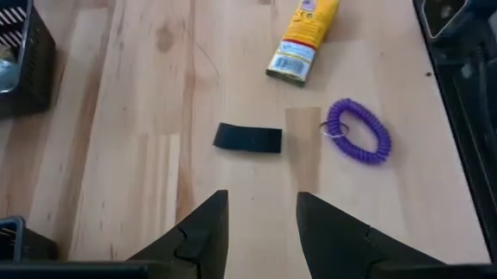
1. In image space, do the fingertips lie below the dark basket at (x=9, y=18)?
yes
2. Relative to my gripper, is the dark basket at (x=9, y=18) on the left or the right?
left
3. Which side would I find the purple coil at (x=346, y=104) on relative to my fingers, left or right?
right
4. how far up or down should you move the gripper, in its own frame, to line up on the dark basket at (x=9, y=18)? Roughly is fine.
92mm up
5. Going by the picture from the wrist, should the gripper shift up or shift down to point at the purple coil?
up
